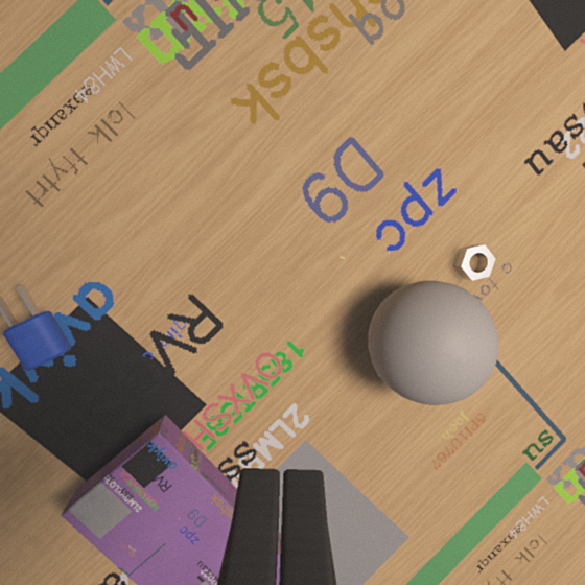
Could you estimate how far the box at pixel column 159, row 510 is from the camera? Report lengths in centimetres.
approximately 22.9 cm
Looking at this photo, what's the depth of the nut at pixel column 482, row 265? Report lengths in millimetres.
approximately 262 mm
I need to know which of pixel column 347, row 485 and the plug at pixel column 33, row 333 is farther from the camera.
pixel column 347, row 485
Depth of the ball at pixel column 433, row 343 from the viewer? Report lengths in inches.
approximately 7.9 in
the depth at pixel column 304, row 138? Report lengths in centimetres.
approximately 24.2 cm
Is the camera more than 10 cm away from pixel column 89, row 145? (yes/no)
yes
